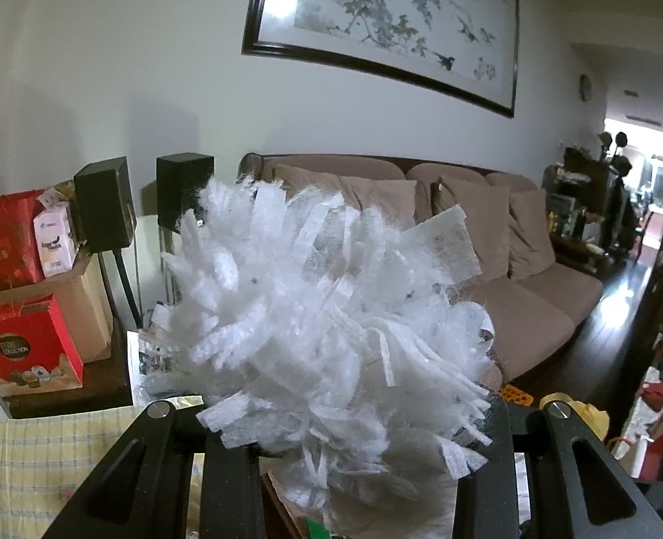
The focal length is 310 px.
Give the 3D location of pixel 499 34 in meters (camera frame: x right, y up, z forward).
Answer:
(1.013, 1.449, 1.327)

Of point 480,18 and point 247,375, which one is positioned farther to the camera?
point 480,18

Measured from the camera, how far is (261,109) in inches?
39.89

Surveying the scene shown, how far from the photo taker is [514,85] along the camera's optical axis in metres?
1.54

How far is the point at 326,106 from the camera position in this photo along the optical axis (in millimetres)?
1112

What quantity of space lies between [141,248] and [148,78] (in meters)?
0.60

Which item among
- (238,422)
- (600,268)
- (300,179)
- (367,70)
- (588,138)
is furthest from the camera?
(588,138)

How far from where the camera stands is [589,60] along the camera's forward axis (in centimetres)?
192.1

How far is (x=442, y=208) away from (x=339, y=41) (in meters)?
0.82

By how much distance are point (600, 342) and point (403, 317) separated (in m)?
2.44

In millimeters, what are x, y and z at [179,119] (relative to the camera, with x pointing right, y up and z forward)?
(-532, 499, 895)

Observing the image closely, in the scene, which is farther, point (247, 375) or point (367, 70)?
point (367, 70)

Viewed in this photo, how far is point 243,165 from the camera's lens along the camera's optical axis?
1064 millimetres

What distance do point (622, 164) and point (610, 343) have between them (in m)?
2.22

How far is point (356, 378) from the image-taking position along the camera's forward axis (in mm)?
67

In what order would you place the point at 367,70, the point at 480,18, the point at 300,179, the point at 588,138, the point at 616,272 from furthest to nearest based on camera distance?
the point at 616,272
the point at 588,138
the point at 480,18
the point at 367,70
the point at 300,179

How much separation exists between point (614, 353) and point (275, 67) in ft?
8.41

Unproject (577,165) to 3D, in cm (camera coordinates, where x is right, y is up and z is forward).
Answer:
(224.7, 92.6, 210.2)

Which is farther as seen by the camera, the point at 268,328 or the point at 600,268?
the point at 600,268

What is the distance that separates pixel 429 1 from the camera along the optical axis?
106.7 centimetres

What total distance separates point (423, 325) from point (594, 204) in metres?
3.08

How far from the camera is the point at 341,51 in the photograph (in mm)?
1032

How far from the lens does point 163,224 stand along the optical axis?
884mm
